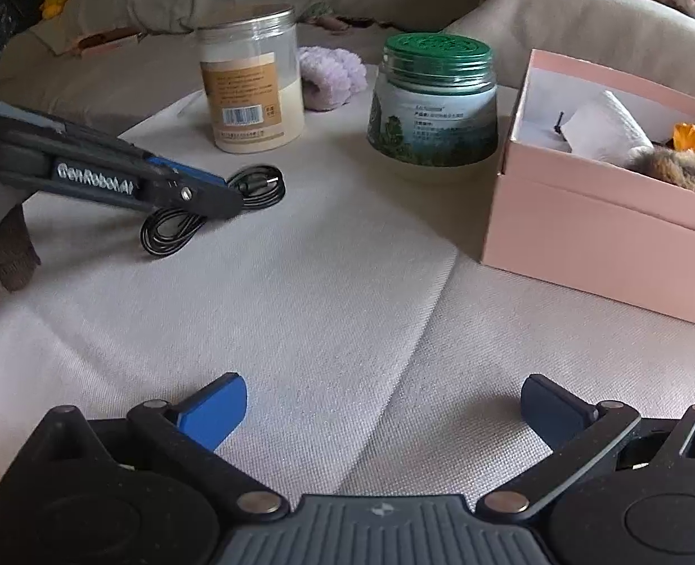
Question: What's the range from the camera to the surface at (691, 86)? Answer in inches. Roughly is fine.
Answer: ~10 inches.

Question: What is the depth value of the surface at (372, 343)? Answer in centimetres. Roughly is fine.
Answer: ~17 centimetres.

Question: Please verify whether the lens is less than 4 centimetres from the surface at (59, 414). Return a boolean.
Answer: False

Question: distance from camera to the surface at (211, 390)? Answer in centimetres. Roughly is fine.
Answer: ~11 centimetres.

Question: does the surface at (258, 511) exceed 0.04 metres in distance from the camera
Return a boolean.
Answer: True

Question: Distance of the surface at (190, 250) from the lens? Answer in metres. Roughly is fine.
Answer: ~0.22 metres.

